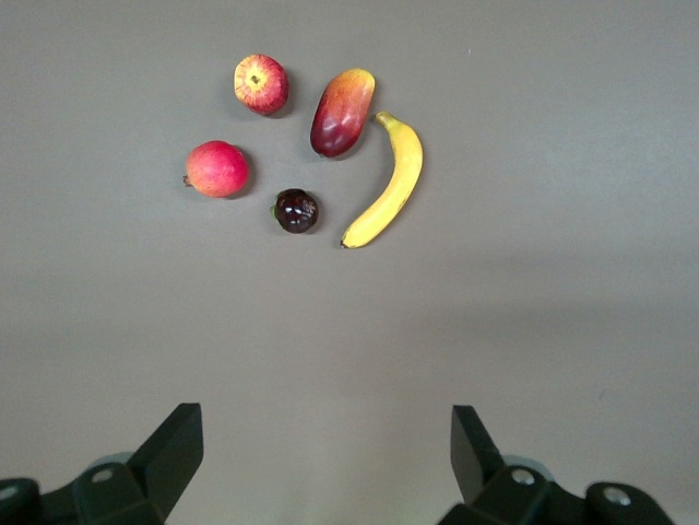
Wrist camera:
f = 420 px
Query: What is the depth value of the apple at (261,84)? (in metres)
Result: 0.532 metres from the camera.
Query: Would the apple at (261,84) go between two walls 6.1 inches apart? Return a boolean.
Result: true
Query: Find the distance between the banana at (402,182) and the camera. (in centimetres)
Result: Around 56.2 centimetres.
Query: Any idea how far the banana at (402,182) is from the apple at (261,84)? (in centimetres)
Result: 21.8 centimetres or so.
